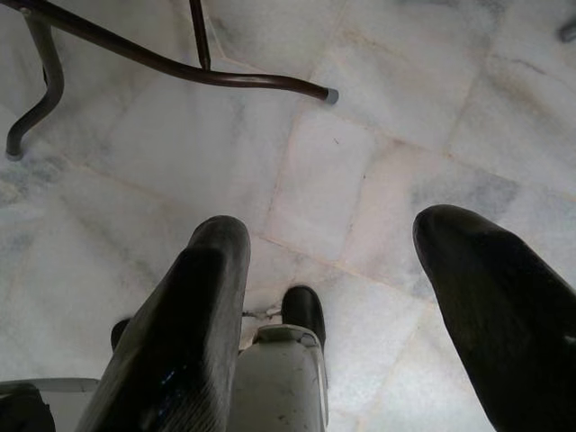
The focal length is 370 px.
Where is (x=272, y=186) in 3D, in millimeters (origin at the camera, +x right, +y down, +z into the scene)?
(-29, -50, 653)

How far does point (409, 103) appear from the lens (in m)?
0.648

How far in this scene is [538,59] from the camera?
643 mm

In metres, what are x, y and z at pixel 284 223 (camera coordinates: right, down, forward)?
(-0.006, 0.015, 0.645)

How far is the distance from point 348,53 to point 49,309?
2.363 feet

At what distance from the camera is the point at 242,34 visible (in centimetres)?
68.0

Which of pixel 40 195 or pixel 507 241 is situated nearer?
pixel 507 241

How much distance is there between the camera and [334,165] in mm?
647

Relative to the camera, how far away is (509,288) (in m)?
0.063

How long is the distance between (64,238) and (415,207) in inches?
25.19

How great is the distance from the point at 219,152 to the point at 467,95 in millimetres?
454

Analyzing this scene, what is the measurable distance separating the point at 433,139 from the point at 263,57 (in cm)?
34.2

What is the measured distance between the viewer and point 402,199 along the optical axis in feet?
2.081

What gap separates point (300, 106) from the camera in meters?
0.661

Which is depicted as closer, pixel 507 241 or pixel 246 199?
pixel 507 241

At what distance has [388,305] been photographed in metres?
0.622

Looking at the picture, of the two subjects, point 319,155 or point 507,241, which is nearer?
point 507,241

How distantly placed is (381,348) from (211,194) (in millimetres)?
398

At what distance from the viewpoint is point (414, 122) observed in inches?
25.38

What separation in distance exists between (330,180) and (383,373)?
340mm

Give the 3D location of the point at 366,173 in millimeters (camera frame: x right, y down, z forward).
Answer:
(137, -73, 642)
